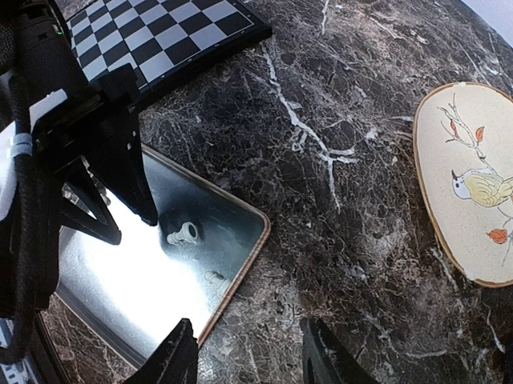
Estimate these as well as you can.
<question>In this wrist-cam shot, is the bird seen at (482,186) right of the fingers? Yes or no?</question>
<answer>Yes</answer>
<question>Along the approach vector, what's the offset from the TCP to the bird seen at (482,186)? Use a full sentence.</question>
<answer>Depth-wise, along the approach, the bird seen at (482,186) lies in front of the fingers by 0.112 m.</answer>
